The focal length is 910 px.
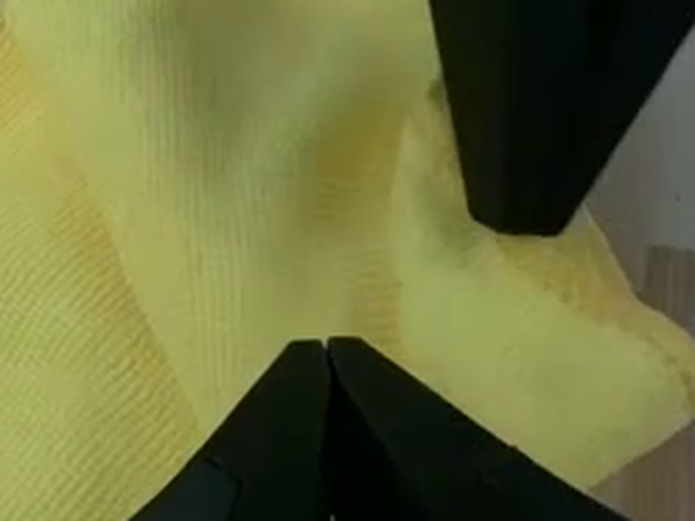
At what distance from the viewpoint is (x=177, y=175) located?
139 millimetres

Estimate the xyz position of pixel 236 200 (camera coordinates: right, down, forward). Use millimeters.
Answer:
(-18, -9, 140)

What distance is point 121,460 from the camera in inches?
5.86

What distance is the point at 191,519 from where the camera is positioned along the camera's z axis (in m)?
0.063

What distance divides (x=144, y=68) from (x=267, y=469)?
0.290ft

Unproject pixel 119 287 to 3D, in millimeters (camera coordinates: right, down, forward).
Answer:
(-42, 5, 163)

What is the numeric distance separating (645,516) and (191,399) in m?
0.073

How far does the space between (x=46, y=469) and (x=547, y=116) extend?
0.097 meters

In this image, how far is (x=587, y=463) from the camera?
12.6 centimetres

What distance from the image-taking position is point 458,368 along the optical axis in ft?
0.430

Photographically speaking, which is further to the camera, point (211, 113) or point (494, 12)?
point (211, 113)

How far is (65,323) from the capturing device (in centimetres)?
16.1

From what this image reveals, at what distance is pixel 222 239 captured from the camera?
0.138 meters

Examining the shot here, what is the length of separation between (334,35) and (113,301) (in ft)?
0.203

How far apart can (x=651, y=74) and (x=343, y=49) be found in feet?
0.177

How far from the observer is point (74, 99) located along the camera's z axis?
0.484 ft

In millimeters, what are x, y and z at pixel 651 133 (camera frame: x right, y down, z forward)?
(58, -25, 184)

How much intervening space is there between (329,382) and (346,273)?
0.162 ft

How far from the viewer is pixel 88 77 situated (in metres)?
0.145

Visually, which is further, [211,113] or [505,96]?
[211,113]
